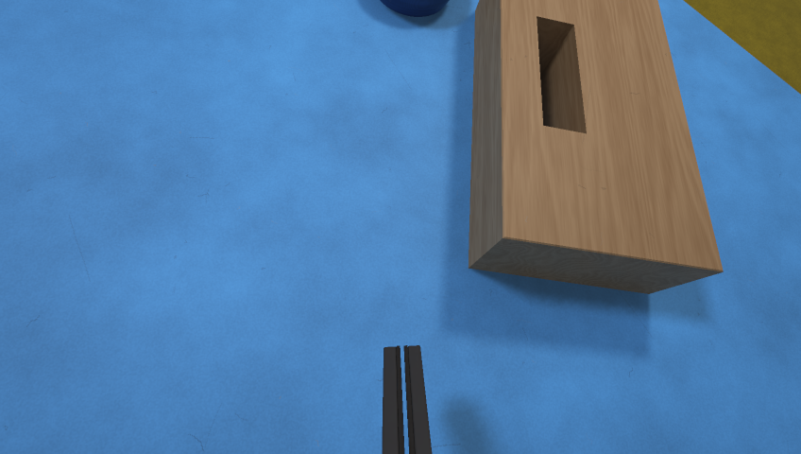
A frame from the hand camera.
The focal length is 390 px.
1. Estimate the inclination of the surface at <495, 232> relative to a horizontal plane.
90 deg
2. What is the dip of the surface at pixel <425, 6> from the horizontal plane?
77 deg
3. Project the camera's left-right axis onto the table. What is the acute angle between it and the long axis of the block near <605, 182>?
85 deg
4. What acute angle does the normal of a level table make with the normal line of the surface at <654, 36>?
0 deg
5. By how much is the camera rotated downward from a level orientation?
66 deg
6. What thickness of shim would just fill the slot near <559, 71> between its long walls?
1.9 cm
